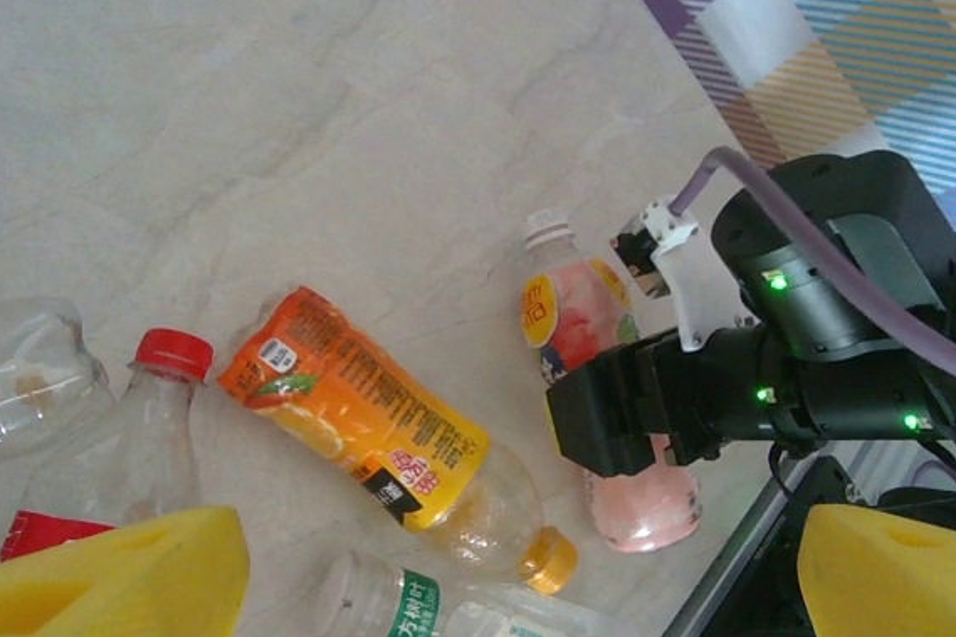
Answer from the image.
Input: Say the depth of the orange juice bottle seen at (351,431). Roughly is fine. Answer in a sentence.
Output: The range from the camera to the orange juice bottle seen at (351,431) is 30 centimeters.
Input: For alignment with the orange juice bottle seen at (351,431), would you move the gripper left or right? Answer in a sentence.
Output: In this image, the orange juice bottle seen at (351,431) sits on the gripper's left.
